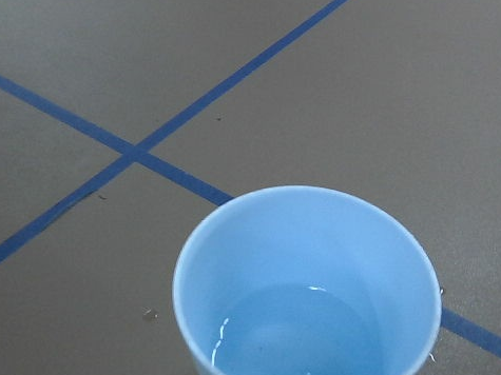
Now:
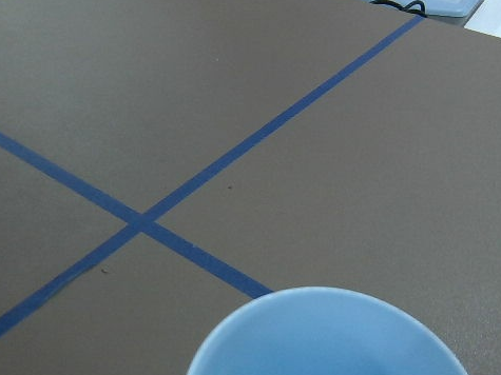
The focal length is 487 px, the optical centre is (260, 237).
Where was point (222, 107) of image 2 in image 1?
[210, 43]
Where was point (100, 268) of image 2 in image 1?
[98, 194]
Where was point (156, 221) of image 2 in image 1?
[149, 152]
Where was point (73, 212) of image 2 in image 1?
[69, 144]
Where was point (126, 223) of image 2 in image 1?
[120, 154]
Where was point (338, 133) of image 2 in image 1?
[324, 66]
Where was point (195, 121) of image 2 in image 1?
[184, 57]
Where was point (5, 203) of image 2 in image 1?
[3, 138]
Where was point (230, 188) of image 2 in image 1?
[219, 119]
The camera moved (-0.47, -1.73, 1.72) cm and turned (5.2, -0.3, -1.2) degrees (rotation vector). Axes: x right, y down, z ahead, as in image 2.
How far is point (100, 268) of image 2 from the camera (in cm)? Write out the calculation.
Match in image 1: (98, 194)
Lens distortion: small
Corrected for the turn = (98, 194) rotated by (-5.2, 0.3, 1.2) degrees = (102, 235)
Disparity in y = 235 - 268 = -33 px
Pixels from centre = 235 - 237 = -2 px
Depth = (focal length * move down - pixels from centre * move ahead) / disparity = (487 * (-1.73) - (-2) * 1.72) / (-33) = (-842.51 - (-3.44)) / (-33) = -839.07 / (-33) = 25.4 cm
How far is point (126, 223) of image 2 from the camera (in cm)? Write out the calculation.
Match in image 1: (120, 154)
Lens distortion: small
Corrected for the turn = (120, 154) rotated by (-5.2, 0.3, 1.2) degrees = (126, 196)
Disparity in y = 196 - 223 = -27 px
Pixels from centre = 196 - 237 = -41 px
Depth = (focal length * move down - pixels from centre * move ahead) / disparity = (487 * (-1.73) - (-41) * 1.72) / (-27) = (-842.51 - (-70.52)) / (-27) = -771.99 / (-27) = 28.6 cm
